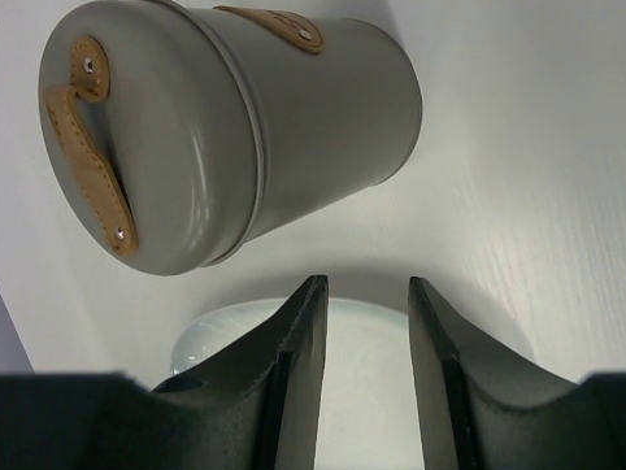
Q: Would nudging the grey cylinder @ 230,131 rightward in the camera's view give it more room from the tan handle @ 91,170?
A: yes
Q: From the camera's view, the tan handle is not on which side of the grey cylinder @ 230,131: right or left?
A: right
